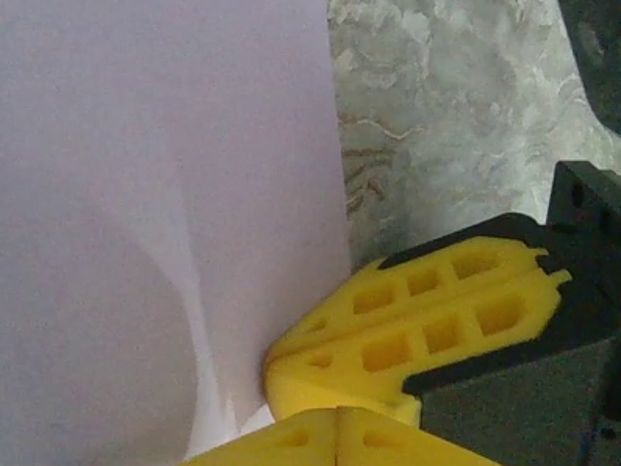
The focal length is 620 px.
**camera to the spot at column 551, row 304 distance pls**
11.4 cm

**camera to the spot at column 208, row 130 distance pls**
11.1 cm

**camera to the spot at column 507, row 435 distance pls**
11.0 cm

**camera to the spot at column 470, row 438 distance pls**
11.1 cm

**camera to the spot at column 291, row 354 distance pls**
13.2 cm

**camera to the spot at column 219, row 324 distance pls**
12.5 cm

